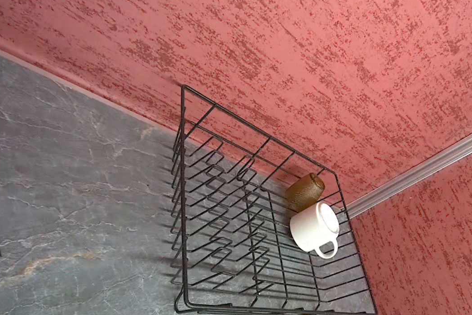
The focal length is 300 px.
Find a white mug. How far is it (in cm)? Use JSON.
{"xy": [314, 224], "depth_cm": 65.1}
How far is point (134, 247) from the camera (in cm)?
43.5
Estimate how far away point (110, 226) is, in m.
0.42
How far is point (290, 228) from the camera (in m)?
0.73
